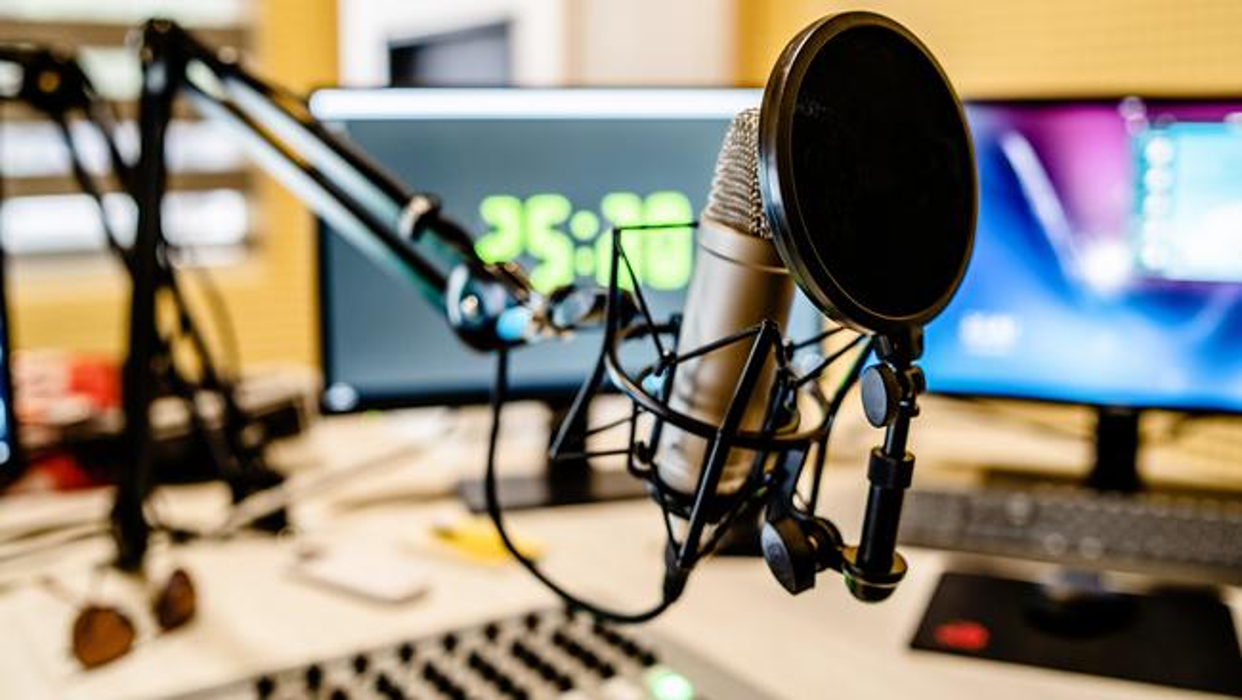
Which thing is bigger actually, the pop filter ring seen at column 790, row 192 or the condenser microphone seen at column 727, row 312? condenser microphone
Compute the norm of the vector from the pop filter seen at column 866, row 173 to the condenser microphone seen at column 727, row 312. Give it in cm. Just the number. 12.2
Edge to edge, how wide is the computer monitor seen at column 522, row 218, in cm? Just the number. 47.8
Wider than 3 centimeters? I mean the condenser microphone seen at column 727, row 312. yep
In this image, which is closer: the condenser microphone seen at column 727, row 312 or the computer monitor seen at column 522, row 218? condenser microphone
